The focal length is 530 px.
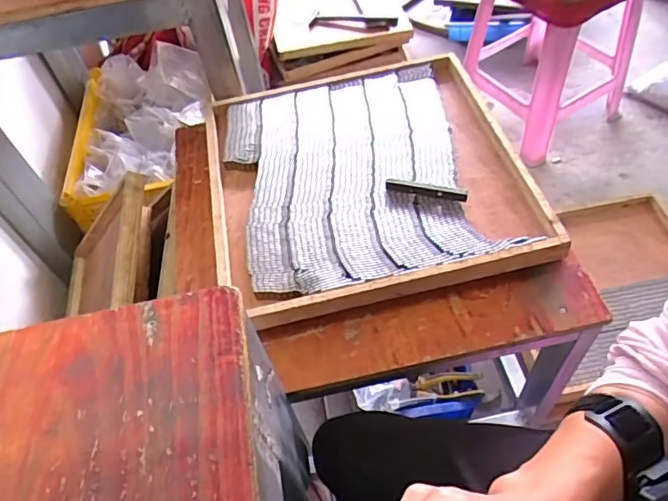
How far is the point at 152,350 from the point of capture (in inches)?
15.12

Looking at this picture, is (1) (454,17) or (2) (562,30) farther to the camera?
(1) (454,17)

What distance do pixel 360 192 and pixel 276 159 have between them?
13.4cm

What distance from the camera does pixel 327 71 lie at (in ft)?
5.12

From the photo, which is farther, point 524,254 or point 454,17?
point 454,17

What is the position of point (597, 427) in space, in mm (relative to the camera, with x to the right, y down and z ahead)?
(165, 111, 330)

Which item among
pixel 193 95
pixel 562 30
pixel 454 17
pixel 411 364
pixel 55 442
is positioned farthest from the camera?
pixel 454 17

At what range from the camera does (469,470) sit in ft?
1.83

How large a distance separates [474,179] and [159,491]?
53.2cm

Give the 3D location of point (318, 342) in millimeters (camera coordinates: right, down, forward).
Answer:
(-19, 107, 617)

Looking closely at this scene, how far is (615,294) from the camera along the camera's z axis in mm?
1018

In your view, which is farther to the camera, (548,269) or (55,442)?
(548,269)

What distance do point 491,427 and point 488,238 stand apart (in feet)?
0.70

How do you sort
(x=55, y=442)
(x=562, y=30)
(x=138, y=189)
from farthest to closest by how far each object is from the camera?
(x=562, y=30) > (x=138, y=189) > (x=55, y=442)

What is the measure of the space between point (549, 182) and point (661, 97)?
1.337 feet

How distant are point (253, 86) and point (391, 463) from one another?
3.786ft

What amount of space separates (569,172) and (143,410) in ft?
4.31

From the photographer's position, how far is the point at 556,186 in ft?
4.47

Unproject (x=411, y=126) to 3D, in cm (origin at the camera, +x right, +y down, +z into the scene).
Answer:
(11.1, -17.6, 75.1)

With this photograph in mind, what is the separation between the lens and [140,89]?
4.292ft

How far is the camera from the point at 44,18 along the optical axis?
2.372ft

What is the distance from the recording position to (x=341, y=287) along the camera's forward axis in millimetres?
589

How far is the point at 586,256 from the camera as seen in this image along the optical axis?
3.540 feet
